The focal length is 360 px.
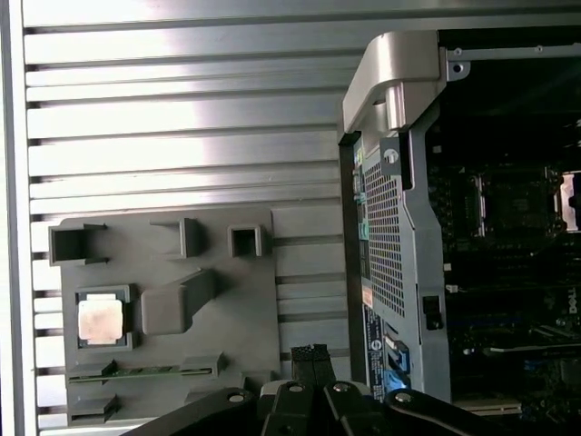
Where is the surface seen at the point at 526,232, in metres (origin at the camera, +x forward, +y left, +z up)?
(0.360, -0.241, -0.011)

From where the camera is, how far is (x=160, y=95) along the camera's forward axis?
0.38m

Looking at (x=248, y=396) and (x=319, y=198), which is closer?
(x=248, y=396)

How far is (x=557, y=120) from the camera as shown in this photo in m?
0.36

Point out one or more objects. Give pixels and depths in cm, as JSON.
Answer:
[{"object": "table", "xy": [182, 119], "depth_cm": 38.1}, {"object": "cpu", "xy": [101, 320], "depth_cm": 35.1}]

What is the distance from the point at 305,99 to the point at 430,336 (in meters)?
0.27

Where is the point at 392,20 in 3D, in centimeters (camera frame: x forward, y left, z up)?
(38.9, -11.3, 21.9)

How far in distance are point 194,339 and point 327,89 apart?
0.971ft

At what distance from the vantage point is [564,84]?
0.28 metres

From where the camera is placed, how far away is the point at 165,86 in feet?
1.25

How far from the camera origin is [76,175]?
378mm

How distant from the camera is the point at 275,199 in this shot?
14.95 inches

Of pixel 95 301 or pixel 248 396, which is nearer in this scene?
pixel 248 396

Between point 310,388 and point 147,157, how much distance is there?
33.1 centimetres

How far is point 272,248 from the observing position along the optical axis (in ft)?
1.22

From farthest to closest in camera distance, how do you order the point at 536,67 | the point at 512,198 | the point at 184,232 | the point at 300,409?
the point at 512,198 → the point at 184,232 → the point at 536,67 → the point at 300,409

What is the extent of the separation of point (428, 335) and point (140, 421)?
31.1cm

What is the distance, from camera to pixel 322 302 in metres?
0.38
